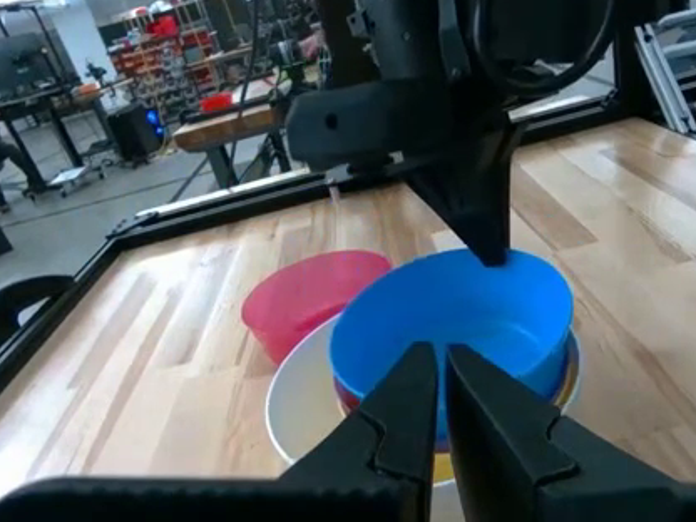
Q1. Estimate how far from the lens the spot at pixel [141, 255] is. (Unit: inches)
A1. 32.9

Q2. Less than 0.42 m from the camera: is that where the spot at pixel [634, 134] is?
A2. no

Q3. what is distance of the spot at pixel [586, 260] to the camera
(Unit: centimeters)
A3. 43.3

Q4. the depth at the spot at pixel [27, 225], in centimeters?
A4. 387.9

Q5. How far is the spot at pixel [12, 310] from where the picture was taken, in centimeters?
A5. 71.0

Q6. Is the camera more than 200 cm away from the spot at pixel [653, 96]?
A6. no

